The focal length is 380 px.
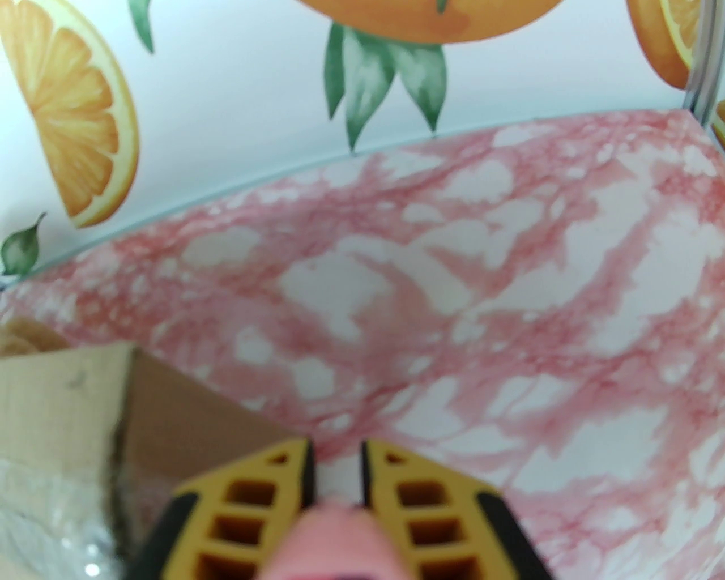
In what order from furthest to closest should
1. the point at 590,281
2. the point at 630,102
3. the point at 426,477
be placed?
the point at 630,102
the point at 590,281
the point at 426,477

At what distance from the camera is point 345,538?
4.8cm

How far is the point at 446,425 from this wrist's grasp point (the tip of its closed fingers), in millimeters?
135

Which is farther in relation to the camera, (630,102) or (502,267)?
(630,102)

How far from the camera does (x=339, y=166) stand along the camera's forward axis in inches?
12.90

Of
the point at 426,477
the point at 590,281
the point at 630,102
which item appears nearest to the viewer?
the point at 426,477

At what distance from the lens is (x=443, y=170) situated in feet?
0.953

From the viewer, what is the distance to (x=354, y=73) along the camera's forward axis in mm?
277

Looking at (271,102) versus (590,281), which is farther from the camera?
(271,102)

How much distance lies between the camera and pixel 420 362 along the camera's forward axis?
22.6cm

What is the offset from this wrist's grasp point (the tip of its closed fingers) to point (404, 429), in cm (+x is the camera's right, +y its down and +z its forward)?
(3.6, 4.5, 12.0)

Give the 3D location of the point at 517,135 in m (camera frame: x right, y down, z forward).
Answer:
(0.156, -0.120, 0.286)

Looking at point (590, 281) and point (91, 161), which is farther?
point (91, 161)

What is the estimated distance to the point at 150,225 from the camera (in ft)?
1.249

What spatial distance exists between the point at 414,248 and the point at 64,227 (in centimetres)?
46.3

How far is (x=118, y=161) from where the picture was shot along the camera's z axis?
33.3cm

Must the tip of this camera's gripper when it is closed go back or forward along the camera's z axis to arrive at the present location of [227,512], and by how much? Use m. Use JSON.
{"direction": "back", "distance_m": 0.034}

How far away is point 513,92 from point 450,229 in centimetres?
15.6

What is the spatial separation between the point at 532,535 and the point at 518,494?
3.1 cm

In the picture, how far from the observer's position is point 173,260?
340 millimetres

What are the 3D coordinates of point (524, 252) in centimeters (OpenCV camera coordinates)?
(12.7, -1.4, 23.7)

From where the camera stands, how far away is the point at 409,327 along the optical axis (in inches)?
9.44

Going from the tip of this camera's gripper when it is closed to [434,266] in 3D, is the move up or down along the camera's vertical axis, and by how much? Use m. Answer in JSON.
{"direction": "up", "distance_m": 0.053}

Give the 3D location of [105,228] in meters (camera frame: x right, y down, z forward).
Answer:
(-0.308, -0.057, 0.422)

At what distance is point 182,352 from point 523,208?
29.0cm

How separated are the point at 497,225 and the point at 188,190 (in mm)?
311

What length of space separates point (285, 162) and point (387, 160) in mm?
104
